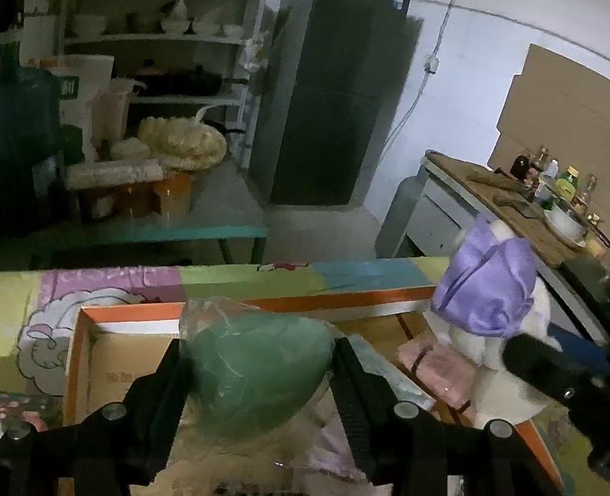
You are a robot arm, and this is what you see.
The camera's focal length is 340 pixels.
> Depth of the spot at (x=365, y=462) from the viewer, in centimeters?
Somewhere near 7.0 cm.
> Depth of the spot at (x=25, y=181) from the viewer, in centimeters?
Somewhere near 57.3 cm.
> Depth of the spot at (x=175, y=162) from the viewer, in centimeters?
Somewhere near 97.4 cm.
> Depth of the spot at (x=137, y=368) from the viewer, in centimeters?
Somewhere near 18.4 cm.
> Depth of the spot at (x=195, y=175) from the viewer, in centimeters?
Somewhere near 101.0 cm.
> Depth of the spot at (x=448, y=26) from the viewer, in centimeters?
Somewhere near 143.8 cm.
